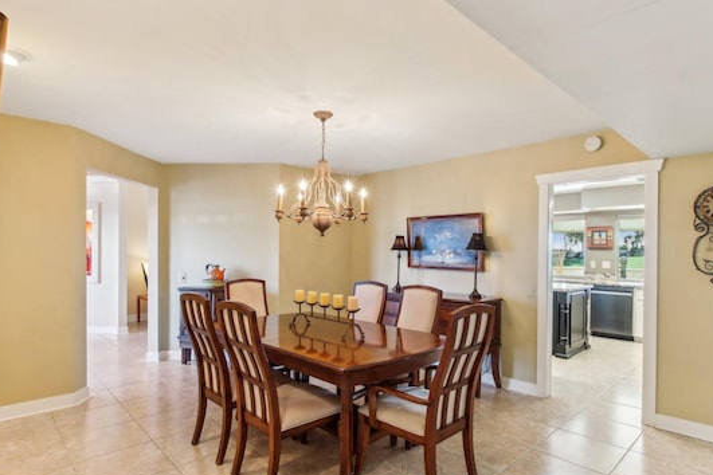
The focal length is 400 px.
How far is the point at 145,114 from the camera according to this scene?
3.36 m

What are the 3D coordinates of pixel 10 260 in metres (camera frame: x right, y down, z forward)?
(-2.88, 0.20, 3.41)

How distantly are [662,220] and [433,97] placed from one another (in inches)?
85.1

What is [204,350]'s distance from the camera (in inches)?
113

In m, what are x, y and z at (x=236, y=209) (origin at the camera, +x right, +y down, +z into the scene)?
(-1.53, -0.35, 5.21)

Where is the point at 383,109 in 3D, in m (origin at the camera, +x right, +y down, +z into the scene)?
(0.21, -0.99, 3.11)

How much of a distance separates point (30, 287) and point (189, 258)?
1860 millimetres

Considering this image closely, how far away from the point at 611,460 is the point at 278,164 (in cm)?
444

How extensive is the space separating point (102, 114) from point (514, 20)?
3.33 metres

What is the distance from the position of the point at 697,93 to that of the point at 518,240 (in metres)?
2.30

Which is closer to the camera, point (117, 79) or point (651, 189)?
point (117, 79)

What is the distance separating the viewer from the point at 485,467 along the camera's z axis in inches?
102

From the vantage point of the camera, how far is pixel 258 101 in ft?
9.80

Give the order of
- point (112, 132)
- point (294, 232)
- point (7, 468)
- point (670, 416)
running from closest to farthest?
1. point (7, 468)
2. point (670, 416)
3. point (112, 132)
4. point (294, 232)

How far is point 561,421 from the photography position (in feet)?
10.8

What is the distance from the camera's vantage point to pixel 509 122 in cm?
337

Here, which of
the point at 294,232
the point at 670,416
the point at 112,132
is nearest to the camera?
the point at 670,416

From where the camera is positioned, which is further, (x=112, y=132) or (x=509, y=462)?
(x=112, y=132)

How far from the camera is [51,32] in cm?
211

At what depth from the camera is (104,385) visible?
4.15m

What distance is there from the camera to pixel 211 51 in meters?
2.25

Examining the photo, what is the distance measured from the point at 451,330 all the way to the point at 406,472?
1.13 meters
